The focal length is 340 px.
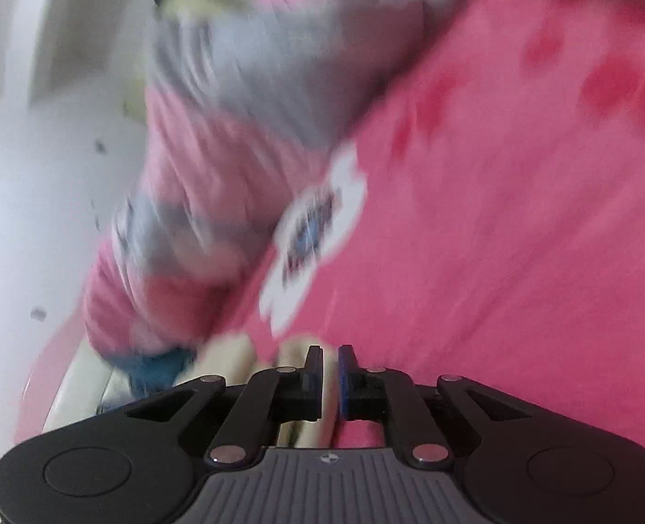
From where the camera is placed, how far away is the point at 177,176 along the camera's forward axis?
50.0 cm

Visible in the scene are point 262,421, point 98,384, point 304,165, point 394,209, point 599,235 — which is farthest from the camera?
point 98,384

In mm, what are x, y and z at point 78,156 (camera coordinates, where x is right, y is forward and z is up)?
(-1508, 1696, 666)

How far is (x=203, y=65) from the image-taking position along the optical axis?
1.530 feet

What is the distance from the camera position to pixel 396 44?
1.194 feet

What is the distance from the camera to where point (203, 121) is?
0.475m

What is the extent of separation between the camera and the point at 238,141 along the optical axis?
487 mm

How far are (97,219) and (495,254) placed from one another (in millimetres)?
1958

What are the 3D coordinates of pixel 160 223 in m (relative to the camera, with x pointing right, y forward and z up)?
(-0.258, 0.513, 0.063)

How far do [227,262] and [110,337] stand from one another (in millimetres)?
365

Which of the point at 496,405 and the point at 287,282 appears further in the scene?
the point at 287,282

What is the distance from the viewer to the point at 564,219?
112mm

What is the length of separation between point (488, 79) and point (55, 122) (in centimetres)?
255.4

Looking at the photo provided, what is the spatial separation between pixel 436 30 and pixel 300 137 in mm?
241

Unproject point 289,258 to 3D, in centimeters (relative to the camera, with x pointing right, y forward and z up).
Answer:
(-4.4, 46.5, 0.4)

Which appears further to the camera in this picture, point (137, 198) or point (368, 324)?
point (137, 198)

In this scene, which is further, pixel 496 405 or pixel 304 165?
pixel 304 165

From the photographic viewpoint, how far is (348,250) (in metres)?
0.299

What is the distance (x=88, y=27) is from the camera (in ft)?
6.137

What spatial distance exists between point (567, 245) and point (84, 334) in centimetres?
164.2

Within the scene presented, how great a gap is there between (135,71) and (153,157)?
194.3 centimetres

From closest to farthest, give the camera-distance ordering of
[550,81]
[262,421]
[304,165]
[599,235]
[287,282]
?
1. [262,421]
2. [599,235]
3. [550,81]
4. [287,282]
5. [304,165]

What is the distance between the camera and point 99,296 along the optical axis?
24.11 inches
